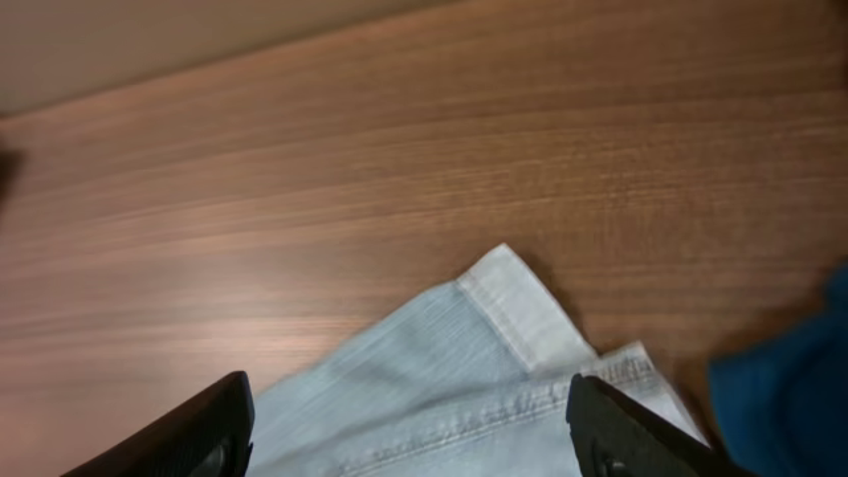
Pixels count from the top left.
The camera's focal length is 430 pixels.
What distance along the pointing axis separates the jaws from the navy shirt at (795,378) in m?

0.069

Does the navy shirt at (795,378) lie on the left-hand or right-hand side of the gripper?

right

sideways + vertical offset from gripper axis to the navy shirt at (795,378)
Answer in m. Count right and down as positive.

[0.159, 0.058]

